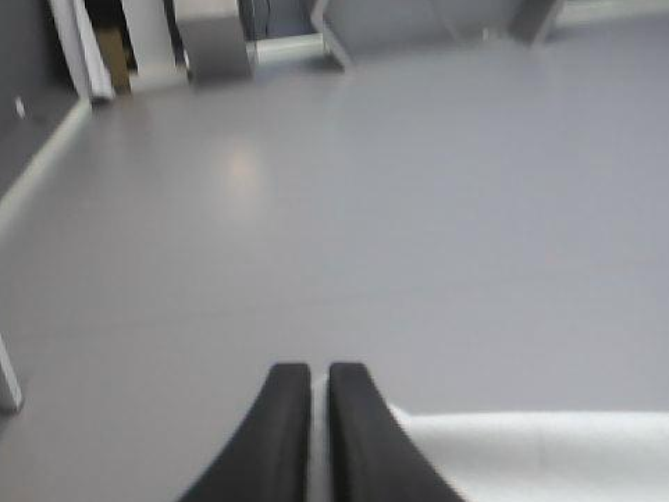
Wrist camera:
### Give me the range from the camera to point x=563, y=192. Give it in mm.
3060 millimetres.

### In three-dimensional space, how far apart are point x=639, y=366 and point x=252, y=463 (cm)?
217.5 centimetres.

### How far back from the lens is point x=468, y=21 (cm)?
535.6 centimetres.

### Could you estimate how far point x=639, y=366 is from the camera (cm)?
204.5 centimetres.

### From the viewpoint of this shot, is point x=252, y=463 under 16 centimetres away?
Yes.

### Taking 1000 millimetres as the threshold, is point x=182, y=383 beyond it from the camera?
Yes.

